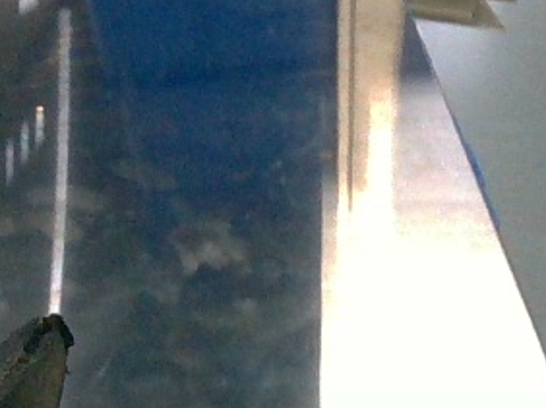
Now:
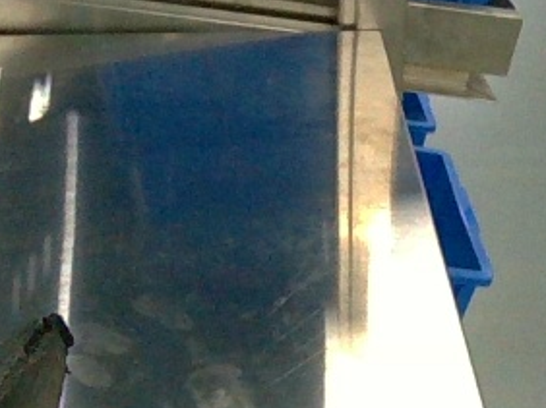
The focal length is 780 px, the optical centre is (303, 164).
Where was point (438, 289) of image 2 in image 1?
[453, 155]
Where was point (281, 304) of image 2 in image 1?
[276, 167]
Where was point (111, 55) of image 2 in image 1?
out of view
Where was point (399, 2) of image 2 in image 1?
out of view
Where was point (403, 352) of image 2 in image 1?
[414, 211]
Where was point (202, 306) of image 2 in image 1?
[188, 170]
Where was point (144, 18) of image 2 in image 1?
out of view
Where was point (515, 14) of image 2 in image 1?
out of view
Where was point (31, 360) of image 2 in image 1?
on the gripper
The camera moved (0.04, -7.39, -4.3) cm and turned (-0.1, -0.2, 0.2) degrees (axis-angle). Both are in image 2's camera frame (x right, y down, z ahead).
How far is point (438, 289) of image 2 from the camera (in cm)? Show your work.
In image 1: (453, 155)
Lens distortion: small
Corrected for the turn = (453, 155) rotated by (0.1, 0.2, -0.2) degrees = (456, 153)
Disparity in y = 153 - 289 = -136 px
Pixels from centre = 153 - 164 = -11 px
Depth = (focal length · move down - pixels from centre · move ahead) / disparity = (780 · (-7.39) - (-11) · (-4.3)) / (-136) = (-5764.2 - 47.3) / (-136) = -5811.5 / (-136) = 42.7 cm
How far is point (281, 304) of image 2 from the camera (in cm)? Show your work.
In image 1: (276, 167)
Lens distortion: small
Corrected for the turn = (276, 167) rotated by (0.1, 0.2, -0.2) degrees = (279, 166)
Disparity in y = 166 - 304 = -138 px
Pixels from centre = 166 - 164 = 2 px
Depth = (focal length · move down - pixels from centre · move ahead) / disparity = (780 · (-7.39) - 2 · (-4.3)) / (-138) = (-5764.2 - (-8.6)) / (-138) = -5755.6 / (-138) = 41.7 cm
